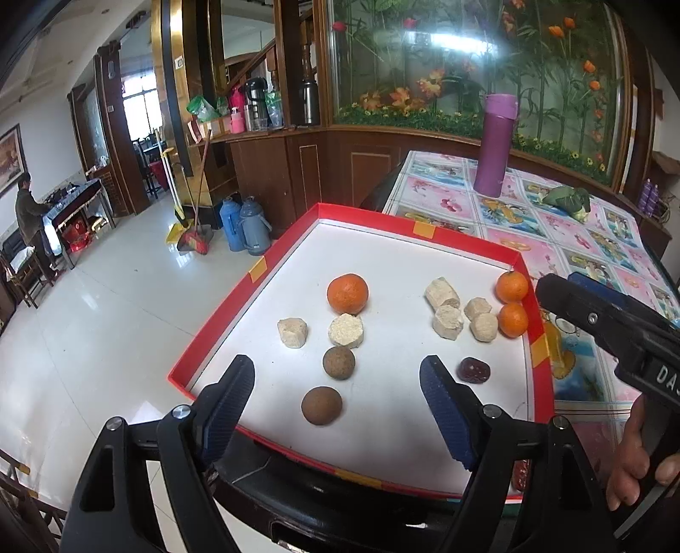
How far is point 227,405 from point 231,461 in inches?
3.91

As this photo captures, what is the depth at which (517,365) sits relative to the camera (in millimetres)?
181

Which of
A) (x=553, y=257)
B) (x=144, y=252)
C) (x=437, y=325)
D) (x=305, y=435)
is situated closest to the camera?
(x=305, y=435)

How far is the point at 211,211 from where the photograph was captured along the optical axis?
1852 millimetres

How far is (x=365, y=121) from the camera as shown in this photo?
123.9 cm

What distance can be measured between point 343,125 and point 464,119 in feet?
2.234

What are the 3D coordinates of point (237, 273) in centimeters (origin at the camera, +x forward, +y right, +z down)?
(155.2, -62.2, -9.2)

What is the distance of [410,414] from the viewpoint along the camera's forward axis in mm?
157

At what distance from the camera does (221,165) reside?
5.861 feet

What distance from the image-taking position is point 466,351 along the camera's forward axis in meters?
0.193

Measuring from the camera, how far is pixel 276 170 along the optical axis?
1414mm

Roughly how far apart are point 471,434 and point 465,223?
14.70 inches

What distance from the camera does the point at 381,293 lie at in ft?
0.790

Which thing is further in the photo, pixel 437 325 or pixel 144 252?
pixel 144 252

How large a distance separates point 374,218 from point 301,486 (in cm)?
28.2

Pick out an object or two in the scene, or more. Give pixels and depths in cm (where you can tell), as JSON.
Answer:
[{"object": "red-rimmed white tray", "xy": [527, 340], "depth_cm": 19.2}, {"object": "date", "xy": [473, 370], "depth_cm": 16.6}, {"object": "white tiled floor", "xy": [106, 319]}]

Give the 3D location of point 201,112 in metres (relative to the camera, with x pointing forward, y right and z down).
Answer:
(1.301, -0.914, -1.180)

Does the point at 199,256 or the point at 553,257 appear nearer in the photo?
the point at 553,257
